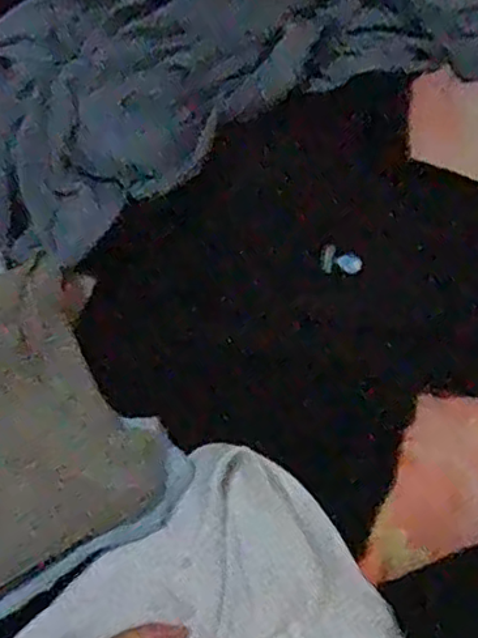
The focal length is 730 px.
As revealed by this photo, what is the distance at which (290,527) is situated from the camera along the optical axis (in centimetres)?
50.1

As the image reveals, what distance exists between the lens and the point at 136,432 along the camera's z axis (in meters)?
0.520

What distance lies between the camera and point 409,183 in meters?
0.637

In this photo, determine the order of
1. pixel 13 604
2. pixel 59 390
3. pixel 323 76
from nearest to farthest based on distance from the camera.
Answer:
pixel 13 604, pixel 59 390, pixel 323 76

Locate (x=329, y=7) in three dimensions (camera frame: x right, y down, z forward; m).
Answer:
(0.082, -0.282, 0.684)

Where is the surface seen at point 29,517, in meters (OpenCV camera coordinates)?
(-0.136, 0.129, 0.471)

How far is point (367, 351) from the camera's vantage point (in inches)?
23.35

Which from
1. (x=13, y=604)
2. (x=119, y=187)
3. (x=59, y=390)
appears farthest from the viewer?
(x=119, y=187)

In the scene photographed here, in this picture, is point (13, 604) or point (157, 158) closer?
point (13, 604)

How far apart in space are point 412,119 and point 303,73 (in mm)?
105

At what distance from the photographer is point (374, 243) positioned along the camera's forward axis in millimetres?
610

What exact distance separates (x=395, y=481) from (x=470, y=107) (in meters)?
0.362

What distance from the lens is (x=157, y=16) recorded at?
63.1cm

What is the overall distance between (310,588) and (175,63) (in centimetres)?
43.1

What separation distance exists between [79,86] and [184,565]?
0.393 m

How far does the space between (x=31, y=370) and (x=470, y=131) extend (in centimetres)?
44.2

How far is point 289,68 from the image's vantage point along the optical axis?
658mm

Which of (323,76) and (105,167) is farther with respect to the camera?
(323,76)

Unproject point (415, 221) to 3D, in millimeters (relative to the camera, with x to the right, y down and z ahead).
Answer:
(149, -81, 624)

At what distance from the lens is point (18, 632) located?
467 mm

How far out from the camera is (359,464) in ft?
1.838

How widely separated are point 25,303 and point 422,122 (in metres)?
0.385

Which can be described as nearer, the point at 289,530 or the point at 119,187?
the point at 289,530
